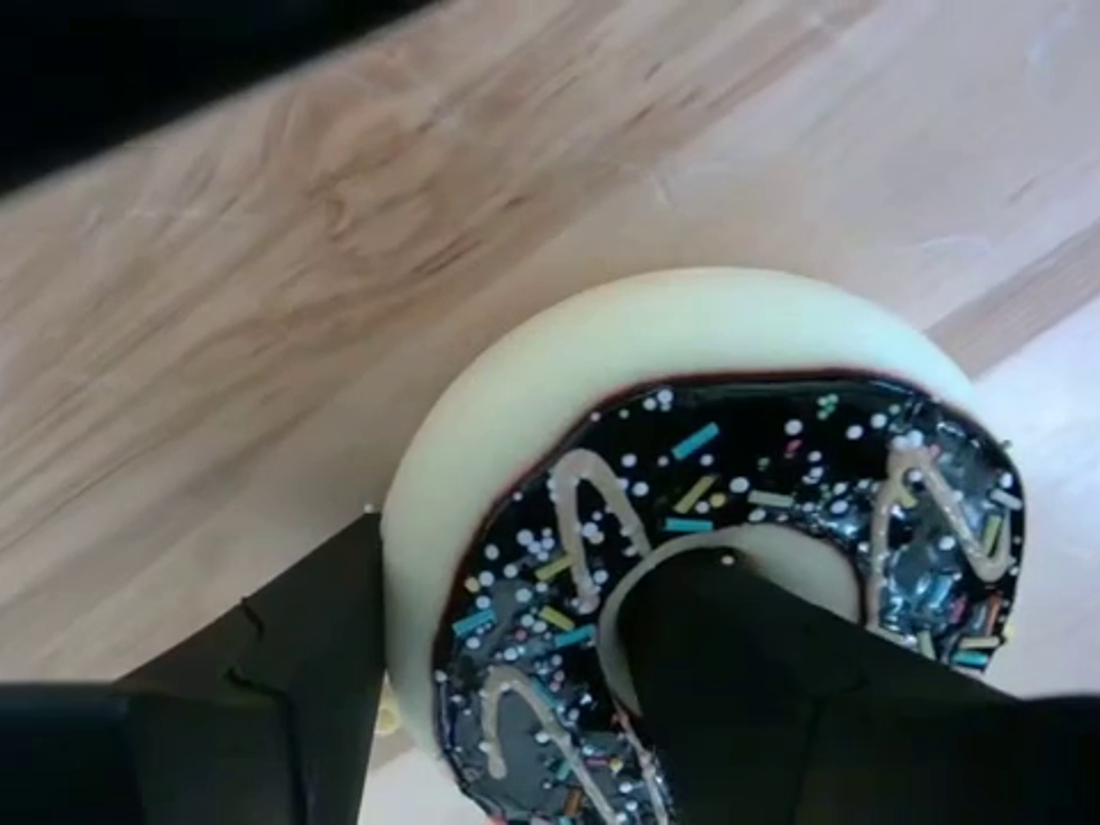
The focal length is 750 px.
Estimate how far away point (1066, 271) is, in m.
0.10
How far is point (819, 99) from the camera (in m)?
0.09
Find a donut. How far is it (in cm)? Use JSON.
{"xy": [713, 409], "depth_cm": 8.0}
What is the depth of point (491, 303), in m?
0.10
